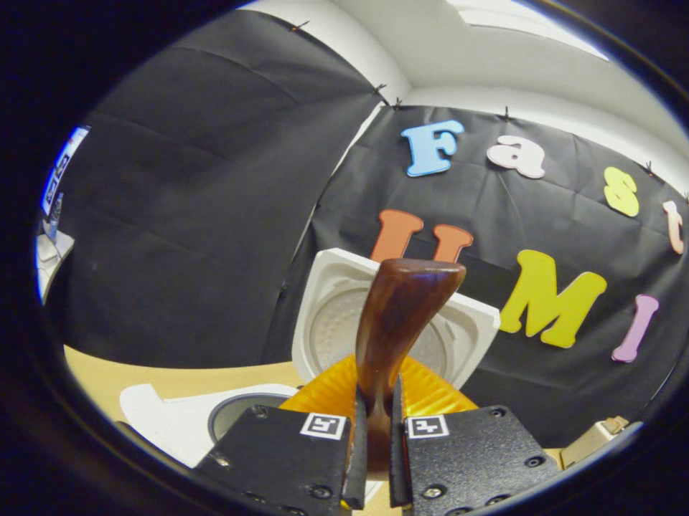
How far away from the viewer does the surface at (230, 324) sit in cm? 80.9 centimeters
Tell me the distance from the camera to the surface at (527, 399). [cm] 42.8 centimeters
Give the 3D distance separating the surface at (230, 324) and the surface at (189, 288). [cm] 25.0 centimeters
Work out whether the surface at (189, 288) or the surface at (354, 107) is the more distant one. the surface at (354, 107)
Depth estimate for the surface at (558, 176), please. [cm] 53.2 centimeters
Need depth of the surface at (200, 144) from the camera. [cm] 65.8 centimeters
Give me the depth of the surface at (412, 109). [cm] 93.5 centimeters
I want to know how far the surface at (558, 176) is from the surface at (354, 107). [cm] 100.3 centimeters
